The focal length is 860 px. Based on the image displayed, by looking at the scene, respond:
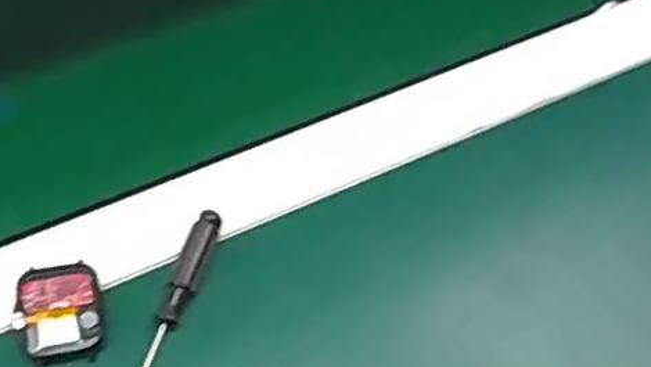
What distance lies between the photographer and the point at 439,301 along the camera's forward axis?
415 millimetres

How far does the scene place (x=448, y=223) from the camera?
0.44 m

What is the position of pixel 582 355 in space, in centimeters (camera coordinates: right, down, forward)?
(12.3, 8.3, 41.3)

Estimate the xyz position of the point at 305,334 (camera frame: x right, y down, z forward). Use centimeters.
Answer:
(-0.9, 6.9, 39.0)

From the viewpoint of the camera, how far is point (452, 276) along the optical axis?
42.2 centimetres

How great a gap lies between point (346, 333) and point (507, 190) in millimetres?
120

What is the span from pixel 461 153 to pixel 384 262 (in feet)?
0.23

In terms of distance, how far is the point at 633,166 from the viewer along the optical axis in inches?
18.50

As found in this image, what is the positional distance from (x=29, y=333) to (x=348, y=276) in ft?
0.49

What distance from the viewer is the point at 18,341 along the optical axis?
0.38 metres

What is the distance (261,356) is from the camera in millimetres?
384

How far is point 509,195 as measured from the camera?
449mm

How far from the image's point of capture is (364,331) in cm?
39.5

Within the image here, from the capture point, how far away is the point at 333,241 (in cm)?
41.5

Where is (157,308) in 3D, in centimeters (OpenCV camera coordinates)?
(-7.7, 5.7, 38.7)
